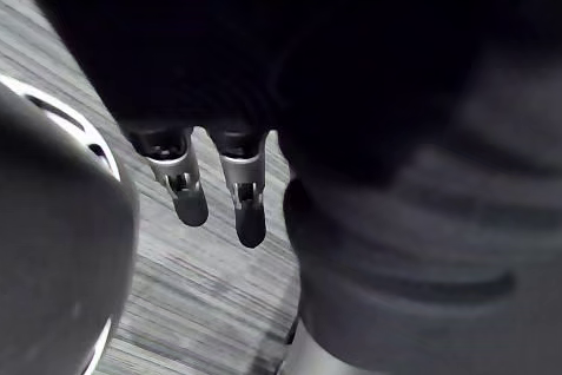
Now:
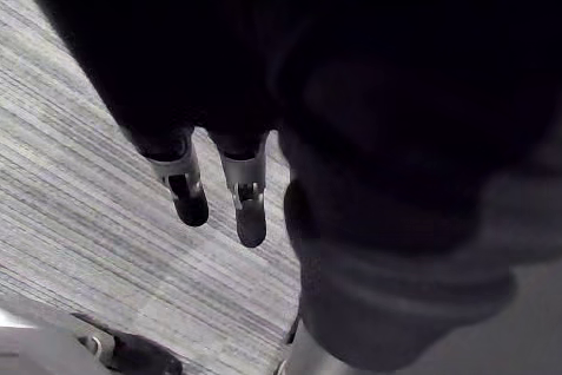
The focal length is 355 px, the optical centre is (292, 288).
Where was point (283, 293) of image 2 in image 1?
hidden
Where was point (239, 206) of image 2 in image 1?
on the gripper
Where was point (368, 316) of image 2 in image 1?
on the gripper
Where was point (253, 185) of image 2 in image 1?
on the gripper
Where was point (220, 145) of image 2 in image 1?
on the gripper
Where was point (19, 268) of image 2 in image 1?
hidden
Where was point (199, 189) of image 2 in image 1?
on the gripper
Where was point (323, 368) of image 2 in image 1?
on the gripper
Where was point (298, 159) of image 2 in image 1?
on the gripper
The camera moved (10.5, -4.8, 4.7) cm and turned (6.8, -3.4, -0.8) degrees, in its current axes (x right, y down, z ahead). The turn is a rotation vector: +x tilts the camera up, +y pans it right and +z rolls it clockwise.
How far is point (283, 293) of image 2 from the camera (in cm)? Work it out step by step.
In image 1: hidden, so can't triangulate
Depth ≈ 61.8 cm
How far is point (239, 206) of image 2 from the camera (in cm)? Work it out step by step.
In image 1: it moves with the camera, so can't triangulate
Depth ≈ 23.7 cm
